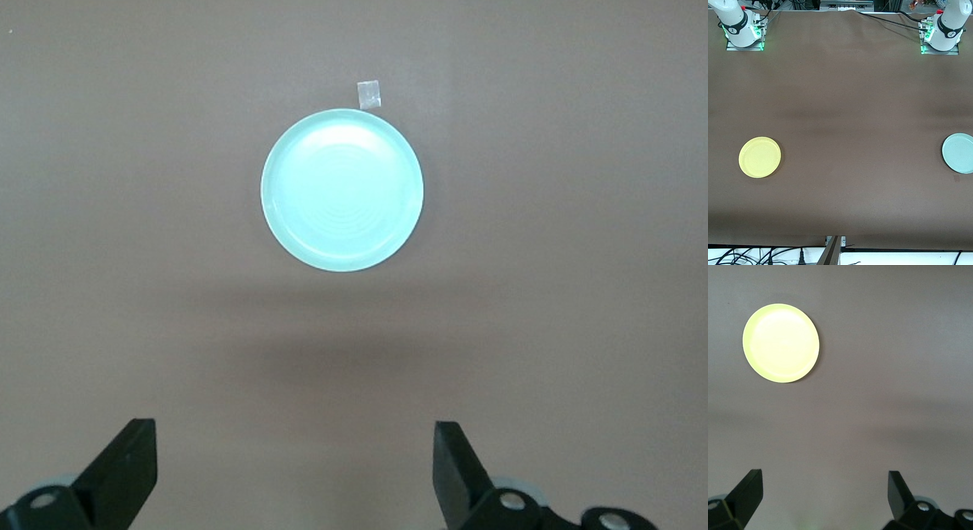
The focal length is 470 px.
Q1. Relative to the claw's center line in the wrist camera, how far up or down is the small tape square at pixel (367, 95)?
A1. 8.2 inches up relative to the gripper axis.

Q2. Ignoring left-right and up-down, how far ahead of the fingers along the gripper's axis is the small tape square at pixel (367, 95)?
A2. 15.2 inches ahead.

Q3. left/right distance from the fingertips to the small tape square at pixel (367, 95)
A3. It's 2.2 inches right.

